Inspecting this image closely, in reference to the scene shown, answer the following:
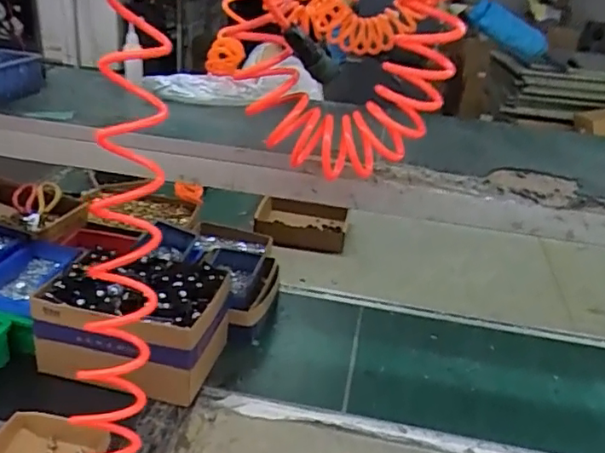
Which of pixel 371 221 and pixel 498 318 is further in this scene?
pixel 371 221

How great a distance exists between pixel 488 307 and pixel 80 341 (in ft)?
2.488

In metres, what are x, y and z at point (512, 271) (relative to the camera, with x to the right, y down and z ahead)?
(0.438, 0.093, 1.175)

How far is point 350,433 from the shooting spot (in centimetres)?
81.7

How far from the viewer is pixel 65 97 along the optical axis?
81.2 centimetres

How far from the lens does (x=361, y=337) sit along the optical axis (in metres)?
1.022

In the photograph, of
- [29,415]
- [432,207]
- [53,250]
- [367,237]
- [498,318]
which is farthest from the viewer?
[367,237]

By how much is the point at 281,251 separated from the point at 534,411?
59.1 cm

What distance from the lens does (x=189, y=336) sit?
2.575ft

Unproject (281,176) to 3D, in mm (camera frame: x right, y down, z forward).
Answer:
(-25, -61, 686)

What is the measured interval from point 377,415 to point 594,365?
0.408 metres

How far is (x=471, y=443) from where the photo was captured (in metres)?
0.807

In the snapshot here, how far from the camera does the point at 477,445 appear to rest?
80.4 centimetres

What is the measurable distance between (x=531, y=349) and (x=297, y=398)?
0.428 meters

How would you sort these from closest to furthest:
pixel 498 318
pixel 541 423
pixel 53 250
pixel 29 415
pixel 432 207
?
pixel 432 207, pixel 29 415, pixel 541 423, pixel 53 250, pixel 498 318

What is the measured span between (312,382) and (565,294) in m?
0.575

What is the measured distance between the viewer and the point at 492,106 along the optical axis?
2426 mm

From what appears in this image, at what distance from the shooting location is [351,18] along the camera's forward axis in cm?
94.4

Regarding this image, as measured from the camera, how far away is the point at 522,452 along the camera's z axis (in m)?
0.802

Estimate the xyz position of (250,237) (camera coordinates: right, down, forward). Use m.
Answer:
(-0.113, 0.025, 1.215)

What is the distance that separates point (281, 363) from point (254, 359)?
0.148 ft

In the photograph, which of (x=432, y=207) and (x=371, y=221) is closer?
(x=432, y=207)

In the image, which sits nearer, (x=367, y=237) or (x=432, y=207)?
(x=432, y=207)
